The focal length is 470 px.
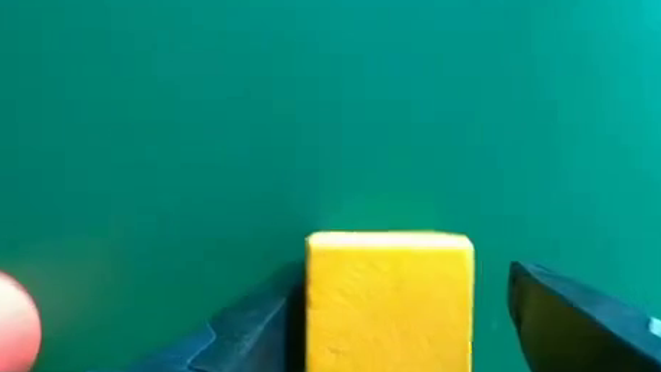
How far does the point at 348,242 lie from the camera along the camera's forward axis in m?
0.080

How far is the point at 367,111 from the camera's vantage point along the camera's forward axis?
113 mm

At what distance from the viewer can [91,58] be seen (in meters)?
0.115

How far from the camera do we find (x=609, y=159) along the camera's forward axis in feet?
0.366

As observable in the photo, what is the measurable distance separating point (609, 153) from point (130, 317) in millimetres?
121

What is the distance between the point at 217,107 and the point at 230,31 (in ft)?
0.060

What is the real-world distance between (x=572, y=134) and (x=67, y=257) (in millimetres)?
123

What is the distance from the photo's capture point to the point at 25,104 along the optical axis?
0.114 meters

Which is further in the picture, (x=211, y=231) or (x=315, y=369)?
(x=211, y=231)

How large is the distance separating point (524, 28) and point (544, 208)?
45 millimetres

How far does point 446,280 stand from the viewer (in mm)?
79

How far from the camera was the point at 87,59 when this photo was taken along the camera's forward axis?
0.115m

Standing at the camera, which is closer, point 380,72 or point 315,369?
point 315,369

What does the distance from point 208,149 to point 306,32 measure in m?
0.036

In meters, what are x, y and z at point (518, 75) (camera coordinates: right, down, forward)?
(0.047, -0.027, 0.113)

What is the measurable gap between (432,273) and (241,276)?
50 mm

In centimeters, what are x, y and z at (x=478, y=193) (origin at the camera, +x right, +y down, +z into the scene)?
(3.6, 0.2, 11.1)

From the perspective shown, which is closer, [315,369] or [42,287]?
[315,369]

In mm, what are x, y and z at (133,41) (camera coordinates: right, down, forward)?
(-45, -34, 115)

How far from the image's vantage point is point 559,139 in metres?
0.112

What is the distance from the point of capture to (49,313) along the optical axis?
0.111 m
